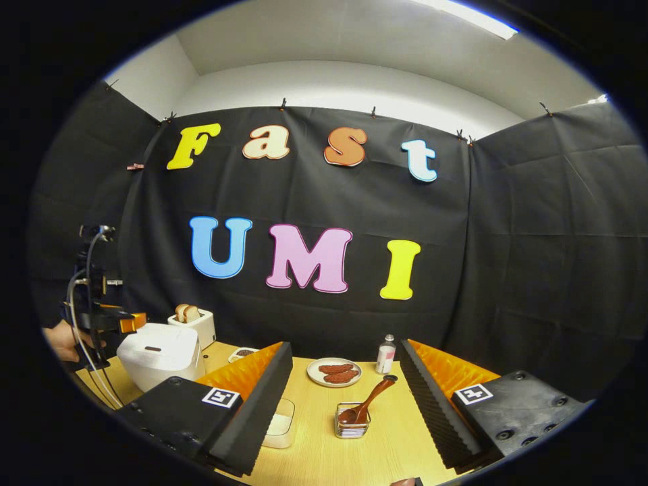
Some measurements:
Which is more close to camera, the spot at pixel <328, 103> or the spot at pixel <305, 389>? Answer in JSON. -> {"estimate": "spot at pixel <305, 389>"}
Tell me how far into the scene the spot at pixel <269, 323> sits, measured from the camera. In millimetres, please. Answer in JSON. -> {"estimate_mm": 928}
Camera distance of the spot at pixel <426, 155>? In millimetres, please. Answer in JSON. -> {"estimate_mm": 926}
What distance separates the spot at pixel <266, 335> from the camera? In millimetres, please. Answer in JSON. -> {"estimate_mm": 925}
In this picture, how far from the camera is the spot at pixel <182, 135>? In millimetres, please. Answer in JSON. -> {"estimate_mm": 892}
